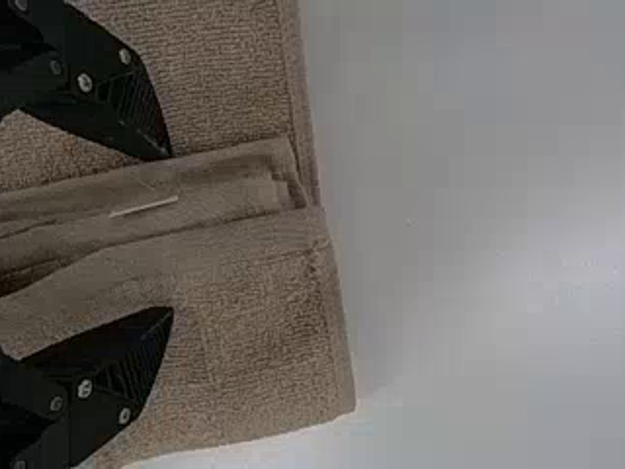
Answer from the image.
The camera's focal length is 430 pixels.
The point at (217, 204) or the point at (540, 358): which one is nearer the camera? The point at (217, 204) is closer to the camera.
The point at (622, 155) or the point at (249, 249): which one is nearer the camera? The point at (249, 249) is closer to the camera.
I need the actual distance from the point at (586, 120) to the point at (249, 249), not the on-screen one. approx 0.194 m
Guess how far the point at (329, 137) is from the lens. Depth: 0.212 m.
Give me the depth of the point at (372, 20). About 0.202 m.
